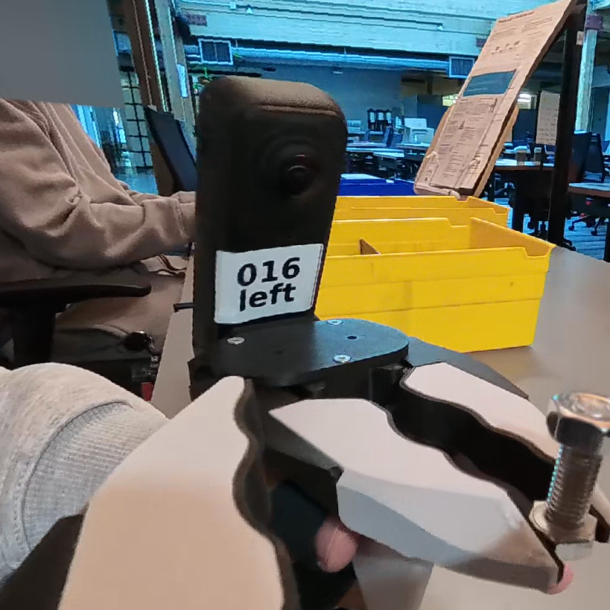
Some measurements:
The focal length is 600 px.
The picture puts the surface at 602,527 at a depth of 12.4 cm.
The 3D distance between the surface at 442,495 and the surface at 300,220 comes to 12.2 cm.
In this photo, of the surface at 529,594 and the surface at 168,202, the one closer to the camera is the surface at 529,594.
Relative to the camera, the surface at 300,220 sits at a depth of 22.4 cm.
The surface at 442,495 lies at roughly 13.0 cm from the camera.
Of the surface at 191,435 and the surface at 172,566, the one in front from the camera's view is the surface at 172,566.
